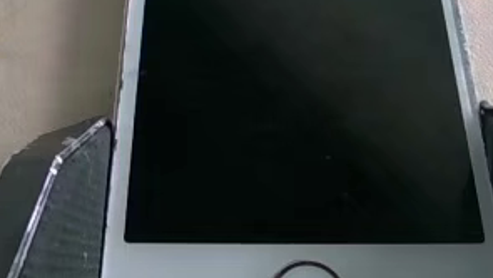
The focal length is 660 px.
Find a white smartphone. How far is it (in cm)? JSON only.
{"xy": [301, 218], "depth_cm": 9.3}
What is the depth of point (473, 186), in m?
0.095
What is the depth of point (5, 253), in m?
0.065
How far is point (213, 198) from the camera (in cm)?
9.4
